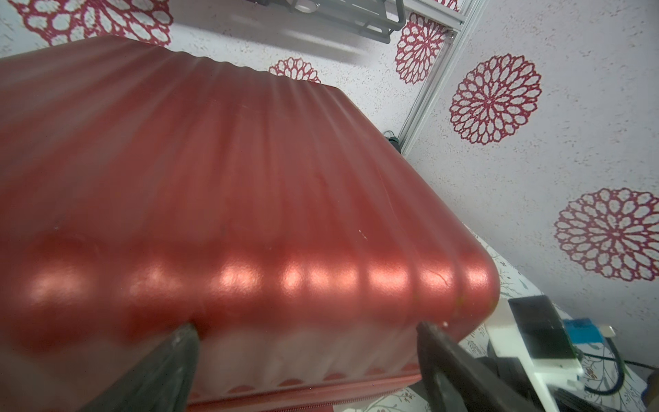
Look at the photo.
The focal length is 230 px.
(1) Estimate depth: point (469,162). Answer in centimetres. Answer in JSON.
Solution: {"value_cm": 67.5}
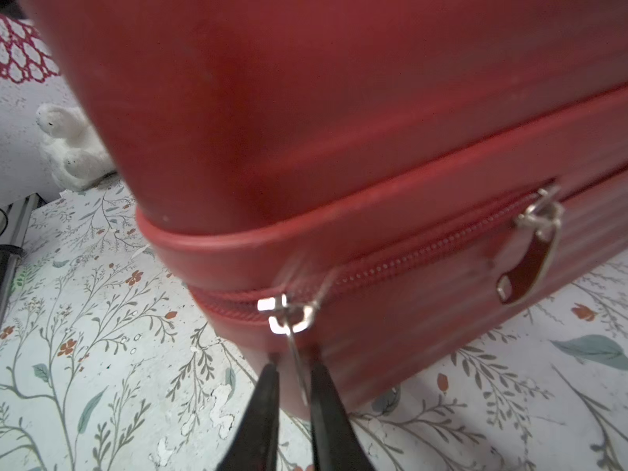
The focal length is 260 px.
(2) Estimate depth: the zippers at (431,245). Answer in centimetres. Answer in JSON.
Solution: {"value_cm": 7.5}
